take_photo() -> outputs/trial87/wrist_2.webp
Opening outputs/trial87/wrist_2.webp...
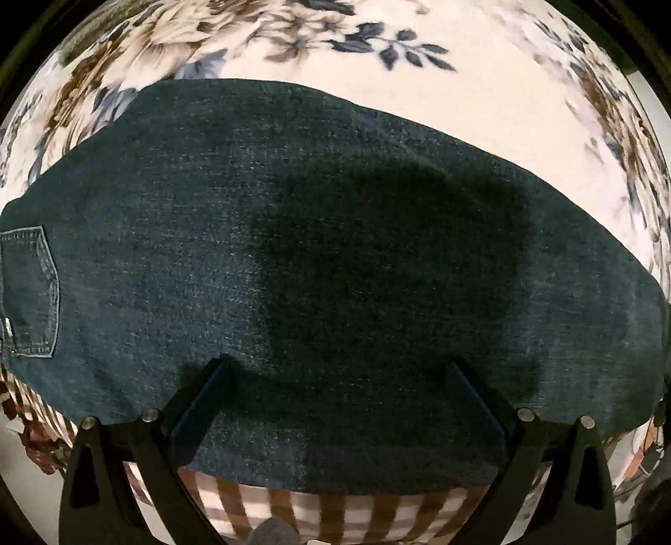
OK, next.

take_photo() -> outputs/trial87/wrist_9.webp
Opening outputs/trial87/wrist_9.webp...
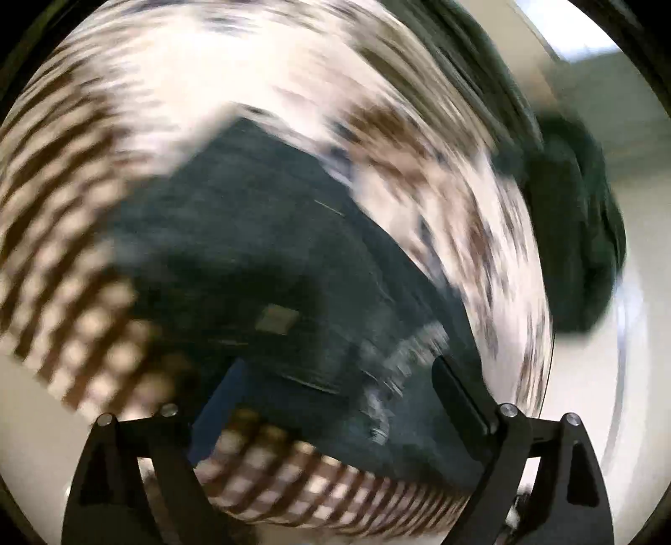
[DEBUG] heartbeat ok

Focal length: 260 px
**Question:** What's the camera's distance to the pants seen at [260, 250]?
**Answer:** 17.4 cm

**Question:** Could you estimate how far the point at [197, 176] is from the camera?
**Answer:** 15.3 cm

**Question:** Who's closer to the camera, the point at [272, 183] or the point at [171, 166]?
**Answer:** The point at [171, 166]

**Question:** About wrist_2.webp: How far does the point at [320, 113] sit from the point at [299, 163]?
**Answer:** 3.0 cm

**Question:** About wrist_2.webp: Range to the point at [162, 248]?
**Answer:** 10.5 cm

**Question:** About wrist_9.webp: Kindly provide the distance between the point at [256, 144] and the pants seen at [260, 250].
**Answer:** 9.3 cm

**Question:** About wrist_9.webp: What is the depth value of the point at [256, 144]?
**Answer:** 18.1 cm

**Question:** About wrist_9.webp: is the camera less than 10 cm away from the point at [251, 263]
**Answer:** No

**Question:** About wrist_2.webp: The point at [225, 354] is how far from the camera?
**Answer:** 10.8 cm

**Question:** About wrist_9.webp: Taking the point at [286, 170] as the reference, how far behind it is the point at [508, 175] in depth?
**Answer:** 37.0 cm

